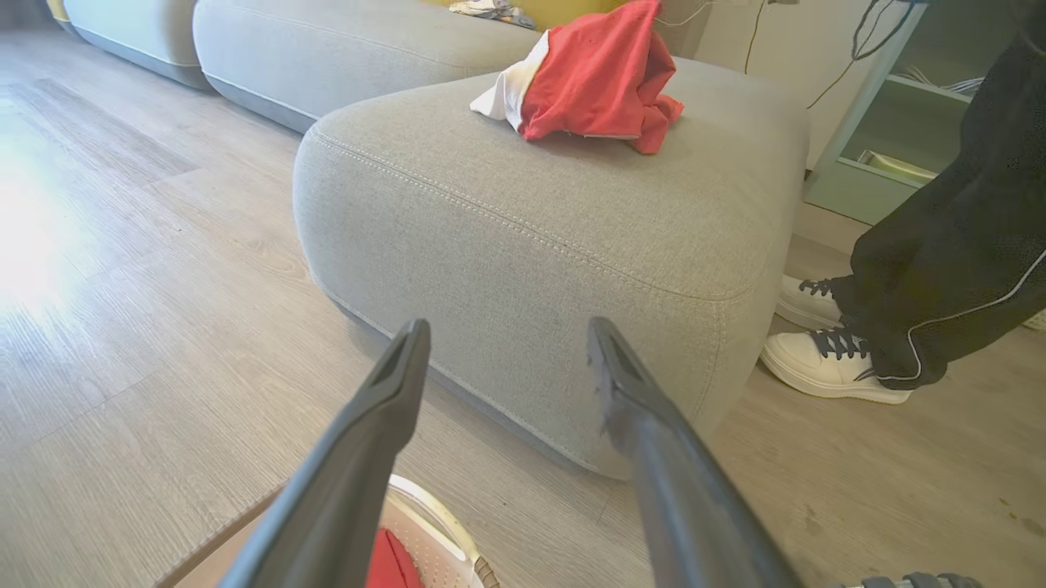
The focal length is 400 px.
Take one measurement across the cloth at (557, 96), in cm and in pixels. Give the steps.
Actual size ~ 20.1 cm
Edges: (483, 114), (674, 69)
Apparent size = sqrt((674 - 483)**2 + (114 - 69)**2) = 196 px
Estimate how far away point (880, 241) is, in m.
0.672
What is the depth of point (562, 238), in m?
0.345
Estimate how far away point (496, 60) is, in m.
0.861
